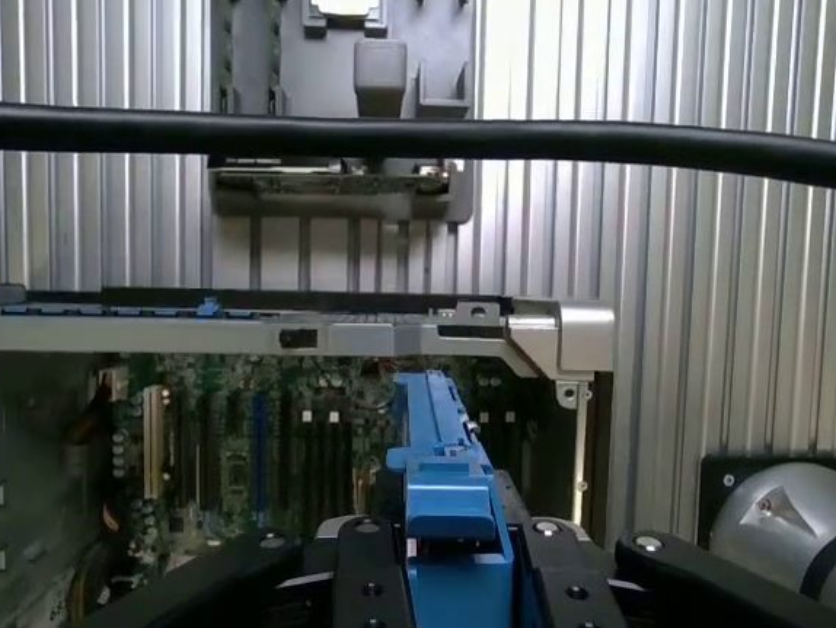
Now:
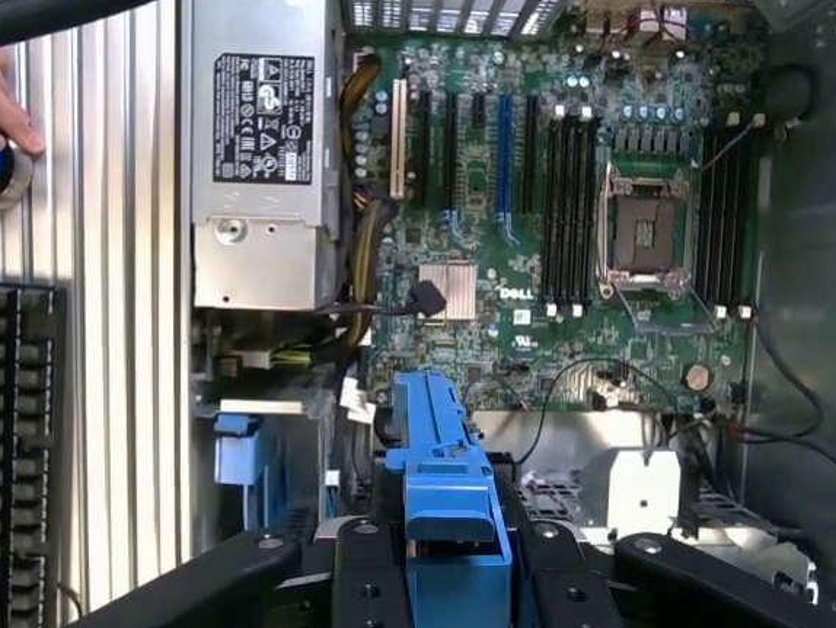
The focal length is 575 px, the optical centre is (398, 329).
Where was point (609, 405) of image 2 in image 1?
out of view
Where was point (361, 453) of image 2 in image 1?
out of view
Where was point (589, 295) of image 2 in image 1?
hidden
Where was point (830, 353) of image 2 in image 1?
out of view
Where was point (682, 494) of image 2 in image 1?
out of view
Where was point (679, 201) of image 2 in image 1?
hidden
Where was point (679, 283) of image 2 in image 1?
hidden
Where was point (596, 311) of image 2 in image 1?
hidden
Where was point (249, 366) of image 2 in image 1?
out of view
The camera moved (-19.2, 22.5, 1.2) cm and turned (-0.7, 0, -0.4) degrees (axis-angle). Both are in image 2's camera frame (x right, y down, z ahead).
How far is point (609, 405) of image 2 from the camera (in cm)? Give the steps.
In image 1: out of view, so can't triangulate
Estimated depth ≈ 46.3 cm
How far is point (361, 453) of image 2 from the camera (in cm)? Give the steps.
In image 1: out of view, so can't triangulate
Estimated depth ≈ 45.4 cm
